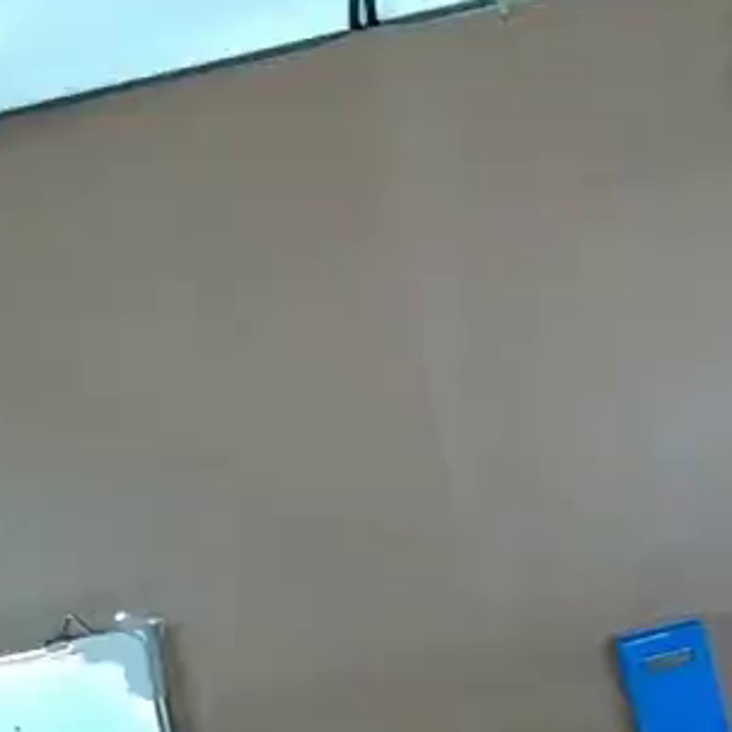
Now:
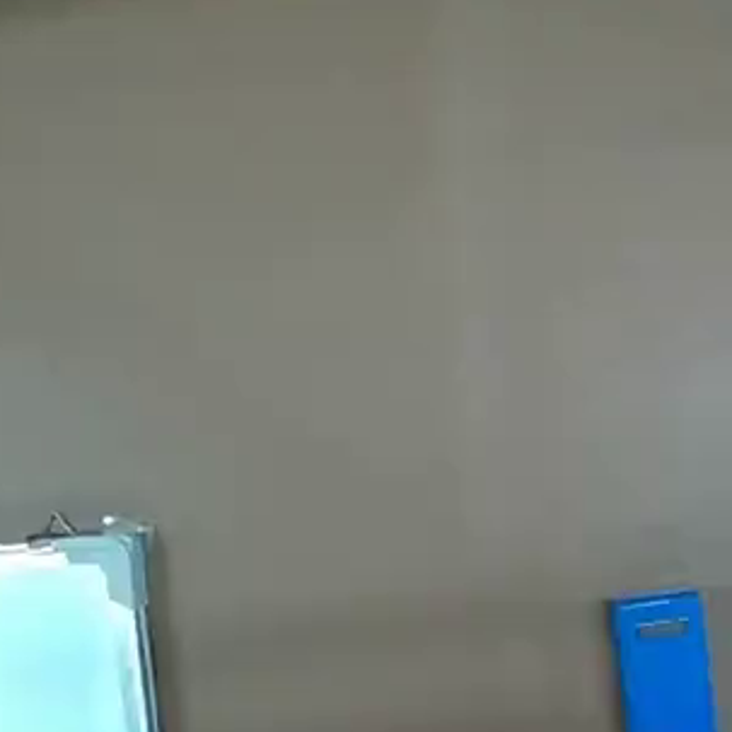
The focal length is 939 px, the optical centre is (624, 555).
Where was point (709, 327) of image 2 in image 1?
[679, 360]
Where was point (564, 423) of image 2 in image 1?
[549, 471]
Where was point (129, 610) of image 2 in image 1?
[149, 700]
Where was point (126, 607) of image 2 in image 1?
[146, 698]
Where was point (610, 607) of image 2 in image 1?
[614, 645]
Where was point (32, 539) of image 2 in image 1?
[50, 644]
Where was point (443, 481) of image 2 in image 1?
[438, 541]
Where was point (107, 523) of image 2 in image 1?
[120, 619]
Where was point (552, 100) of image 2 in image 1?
[501, 161]
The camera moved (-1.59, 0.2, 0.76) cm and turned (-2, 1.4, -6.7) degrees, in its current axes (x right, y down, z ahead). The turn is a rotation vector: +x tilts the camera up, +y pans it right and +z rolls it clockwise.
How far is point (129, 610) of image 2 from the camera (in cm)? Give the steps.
Match in image 1: (149, 700)
Lens distortion: small
With the camera's turn undone = (149, 700) rotated by (2, -1.4, 6.7) degrees = (110, 610)
Disparity in x = 110 - 129 = -19 px
Pixels from centre = 110 - 624 = -514 px
Depth = (focal length · move right - pixels from centre · move ahead) / disparity = (939 · (-1.59) - (-514) · 0.76) / (-19) = (-1493.01 - (-390.64)) / (-19) = -1102.37 / (-19) = 58.0 cm
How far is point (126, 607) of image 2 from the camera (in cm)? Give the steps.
Match in image 1: (146, 698)
Lens distortion: small
With the camera's turn undone = (146, 698) rotated by (2, -1.4, 6.7) degrees = (107, 608)
Disparity in x = 107 - 126 = -19 px
Pixels from centre = 107 - 624 = -517 px
Depth = (focal length · move right - pixels from centre · move ahead) / disparity = (939 · (-1.59) - (-517) · 0.76) / (-19) = (-1493.01 - (-392.92)) / (-19) = -1100.09 / (-19) = 57.9 cm
